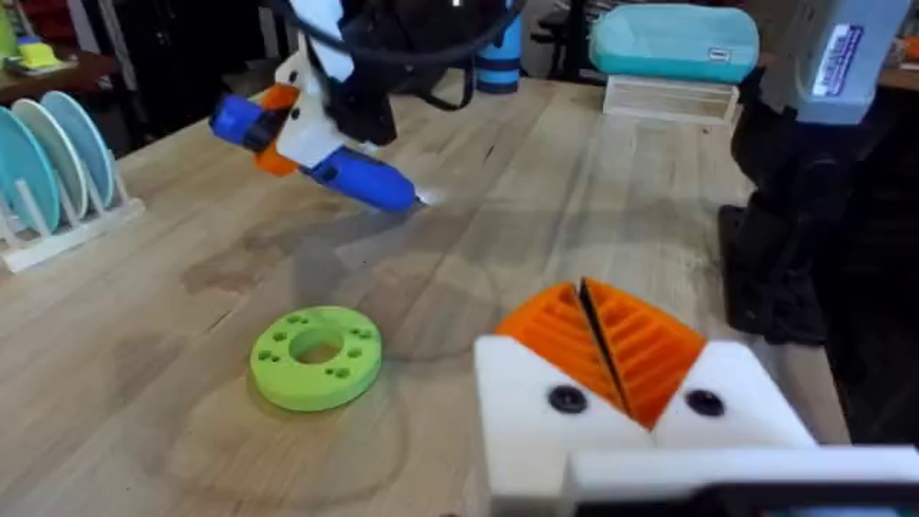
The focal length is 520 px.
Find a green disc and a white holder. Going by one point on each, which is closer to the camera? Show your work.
Green disc: pixel (318, 352), depth ≈ 38.0 cm
White holder: pixel (33, 246), depth ≈ 46.7 cm
Comparison: 38.0 < 46.7
Closer: green disc
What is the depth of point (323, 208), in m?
0.559
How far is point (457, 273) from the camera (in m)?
0.470
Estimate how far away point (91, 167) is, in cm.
48.8
